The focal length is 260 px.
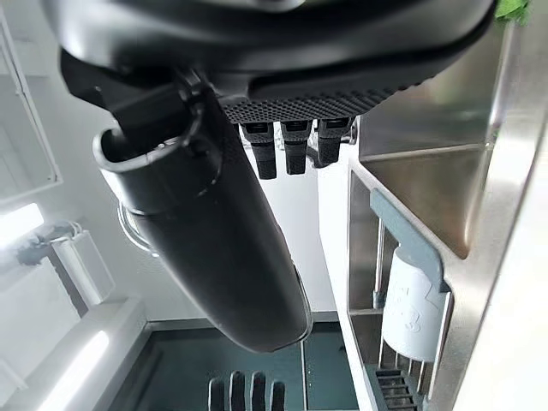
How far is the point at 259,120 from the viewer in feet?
0.28

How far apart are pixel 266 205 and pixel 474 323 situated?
165 millimetres

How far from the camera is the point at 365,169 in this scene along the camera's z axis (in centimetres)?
40.8

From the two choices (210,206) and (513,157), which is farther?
(513,157)

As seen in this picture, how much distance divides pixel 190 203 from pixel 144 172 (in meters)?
0.01

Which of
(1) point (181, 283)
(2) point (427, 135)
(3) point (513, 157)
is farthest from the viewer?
(2) point (427, 135)

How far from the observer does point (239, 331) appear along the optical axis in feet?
0.27

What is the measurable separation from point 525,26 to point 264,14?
12.9 cm

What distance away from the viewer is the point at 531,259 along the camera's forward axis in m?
0.12

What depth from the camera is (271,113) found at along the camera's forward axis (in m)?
0.08

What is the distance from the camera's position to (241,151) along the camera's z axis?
0.06 metres

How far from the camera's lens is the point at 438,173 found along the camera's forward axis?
417 mm

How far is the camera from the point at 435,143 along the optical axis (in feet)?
1.32

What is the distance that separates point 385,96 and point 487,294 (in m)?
0.14

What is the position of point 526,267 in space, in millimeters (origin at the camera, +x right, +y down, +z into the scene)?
(116, 25, 117)

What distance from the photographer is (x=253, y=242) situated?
6.5 centimetres

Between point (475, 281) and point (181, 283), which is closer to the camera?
point (181, 283)

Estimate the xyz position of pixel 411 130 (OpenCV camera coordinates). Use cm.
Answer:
(21.2, -12.8, 39.9)

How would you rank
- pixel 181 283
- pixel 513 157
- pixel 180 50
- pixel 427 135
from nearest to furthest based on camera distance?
pixel 180 50 < pixel 181 283 < pixel 513 157 < pixel 427 135

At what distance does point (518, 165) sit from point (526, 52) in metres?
0.05

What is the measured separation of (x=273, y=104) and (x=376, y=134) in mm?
384

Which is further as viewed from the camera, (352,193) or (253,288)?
(352,193)

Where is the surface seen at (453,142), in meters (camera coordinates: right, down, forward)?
(0.277, -0.110, 0.398)
